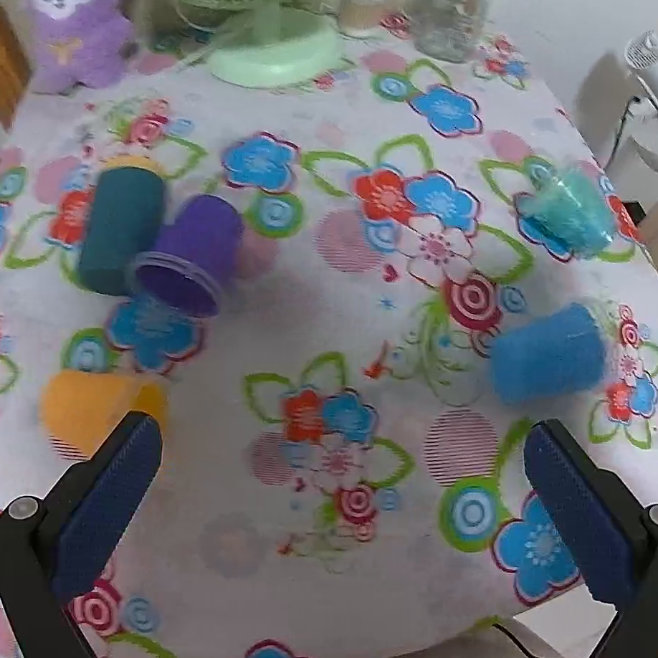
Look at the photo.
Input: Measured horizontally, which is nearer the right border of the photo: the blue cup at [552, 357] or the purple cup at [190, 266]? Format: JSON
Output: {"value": "the blue cup"}
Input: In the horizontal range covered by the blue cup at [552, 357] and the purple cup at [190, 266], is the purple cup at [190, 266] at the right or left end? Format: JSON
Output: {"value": "left"}
